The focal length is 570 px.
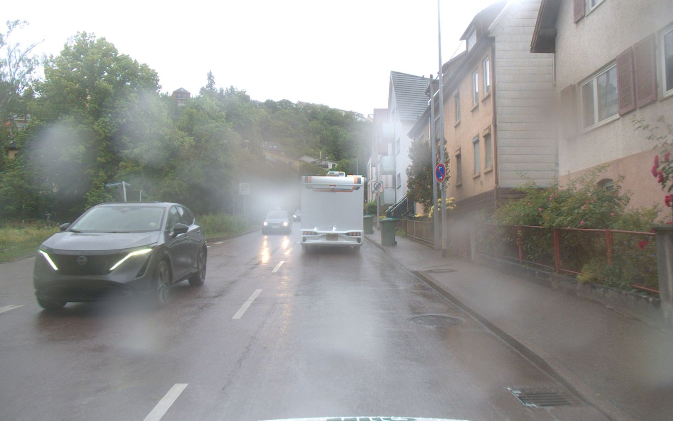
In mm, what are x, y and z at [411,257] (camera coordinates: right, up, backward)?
(2211, -1536, -18012)

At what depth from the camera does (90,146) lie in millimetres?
37461

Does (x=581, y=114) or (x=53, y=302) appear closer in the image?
(x=53, y=302)

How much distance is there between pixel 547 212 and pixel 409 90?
40.0 m

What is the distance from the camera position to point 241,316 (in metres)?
8.05

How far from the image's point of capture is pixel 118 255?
8.51 m

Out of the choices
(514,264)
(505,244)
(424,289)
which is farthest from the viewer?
(505,244)

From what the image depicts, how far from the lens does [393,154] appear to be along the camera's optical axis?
51.8 meters

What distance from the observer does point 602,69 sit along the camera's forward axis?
13195mm

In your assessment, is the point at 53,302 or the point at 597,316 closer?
the point at 597,316

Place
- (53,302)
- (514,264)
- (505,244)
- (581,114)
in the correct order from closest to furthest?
(53,302)
(514,264)
(505,244)
(581,114)

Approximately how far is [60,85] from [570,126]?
1350 inches

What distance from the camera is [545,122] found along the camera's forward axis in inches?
817

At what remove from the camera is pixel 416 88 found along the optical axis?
49.2 m

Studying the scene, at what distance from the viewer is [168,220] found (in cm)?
1059

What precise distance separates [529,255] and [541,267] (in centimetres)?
66

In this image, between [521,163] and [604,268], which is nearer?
[604,268]

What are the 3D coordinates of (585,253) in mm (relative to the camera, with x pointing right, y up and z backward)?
(3914, -703, -9107)

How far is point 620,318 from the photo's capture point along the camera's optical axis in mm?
7274

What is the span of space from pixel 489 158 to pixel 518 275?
37.5ft

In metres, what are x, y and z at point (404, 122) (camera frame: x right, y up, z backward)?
(4.94, 6.41, -44.90)

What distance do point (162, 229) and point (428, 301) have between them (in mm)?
4501

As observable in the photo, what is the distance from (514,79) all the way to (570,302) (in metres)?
14.1
